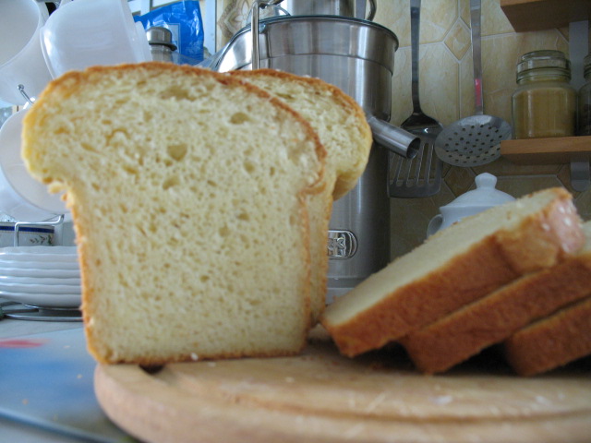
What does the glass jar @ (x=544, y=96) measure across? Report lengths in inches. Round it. 4 inches
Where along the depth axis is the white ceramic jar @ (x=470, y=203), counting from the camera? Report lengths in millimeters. 1101 millimeters
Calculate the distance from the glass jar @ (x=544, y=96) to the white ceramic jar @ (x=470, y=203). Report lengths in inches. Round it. 8 inches
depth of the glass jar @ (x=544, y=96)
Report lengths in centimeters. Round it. 116 centimeters
